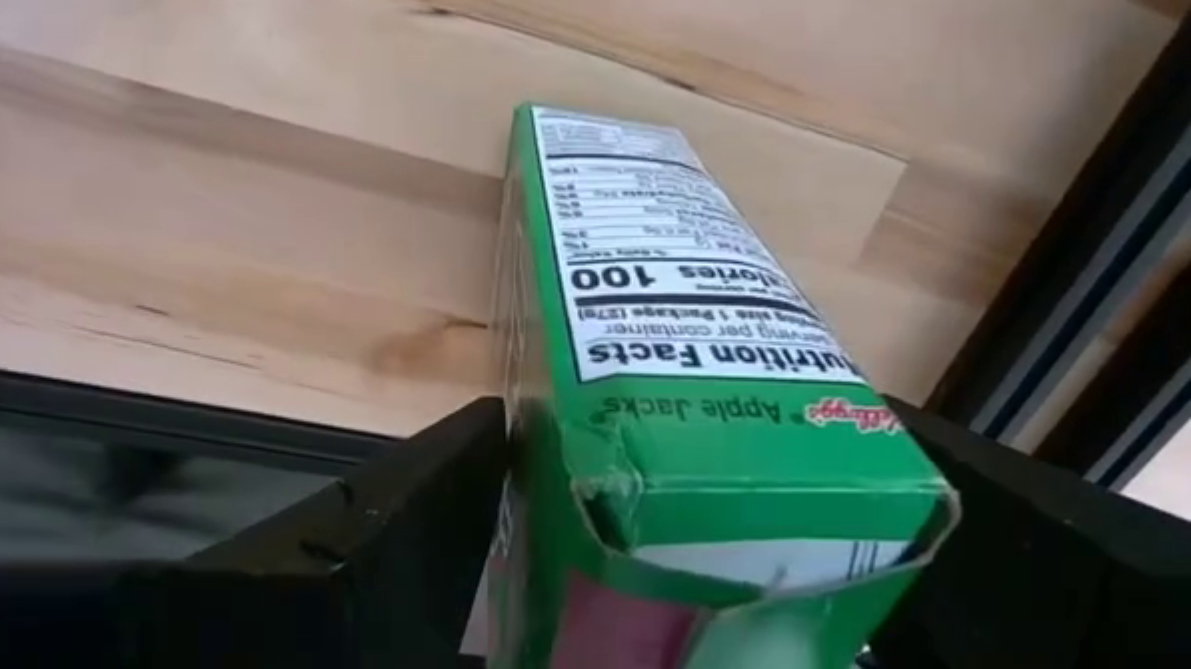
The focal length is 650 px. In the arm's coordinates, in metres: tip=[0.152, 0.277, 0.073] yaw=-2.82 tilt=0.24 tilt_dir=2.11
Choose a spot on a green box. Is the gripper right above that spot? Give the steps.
Green box: pixel (728, 508)
Spot straight below the gripper: (649, 200)
Offset right in the image ≈ -0.003 m
Offset up in the image ≈ 0.026 m (measured parallel to the ground, though from here the point appears below the landing spot)
Image right, in the arm's axes = (cos(yaw), sin(yaw)) = (cos(-2.82), sin(-2.82)) = (-0.949, -0.316)
Image up, in the arm's axes = (-sin(yaw), cos(yaw)) = (0.316, -0.949)
Move = offset right × image right + offset up × image up = -0.003 × (-0.949, -0.316) + 0.026 × (0.316, -0.949) = (0.011, -0.024) m
Goal = tip + move = (0.152, 0.277) + (0.011, -0.024) = (0.163, 0.253) m
Distance to move = √(0.011² + (-0.024)²) = 0.026 m
Lined up (within 0.02 m)? 0.026 ≥ 0.02, so no
